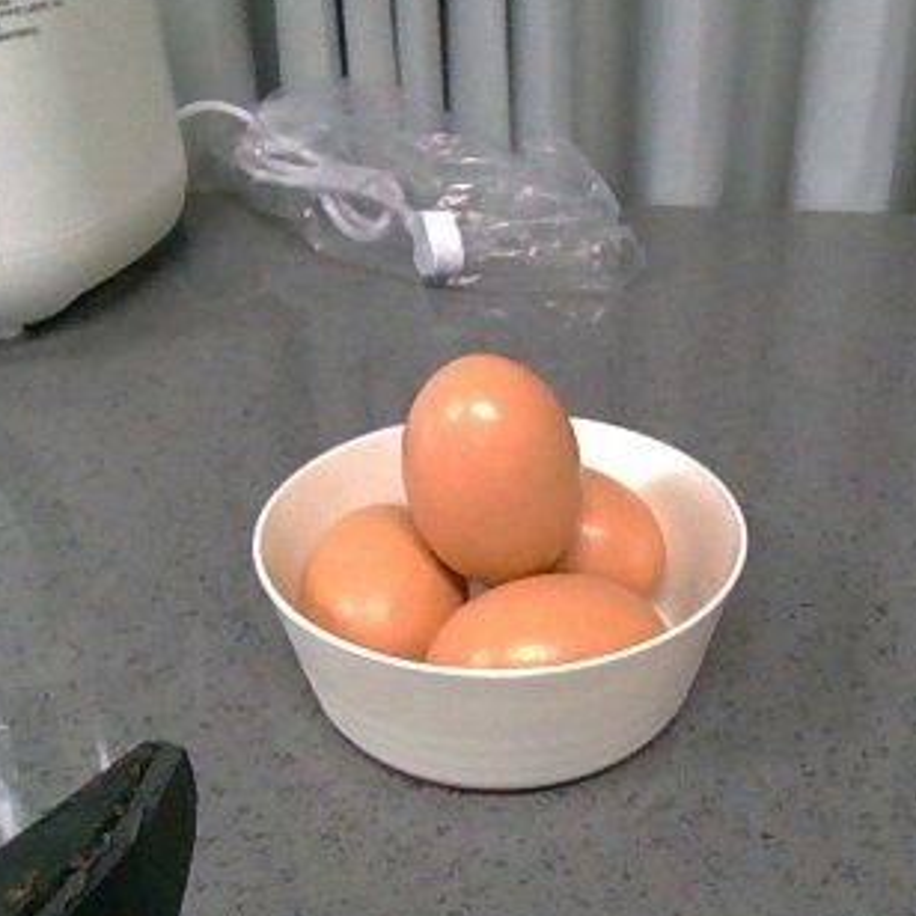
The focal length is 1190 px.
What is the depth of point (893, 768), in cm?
28.3
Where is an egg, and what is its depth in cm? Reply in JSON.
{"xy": [492, 465], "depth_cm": 26.4}
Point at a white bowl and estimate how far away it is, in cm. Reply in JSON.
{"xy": [533, 727], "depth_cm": 25.2}
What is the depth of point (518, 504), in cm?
26.6
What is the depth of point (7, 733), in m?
0.290
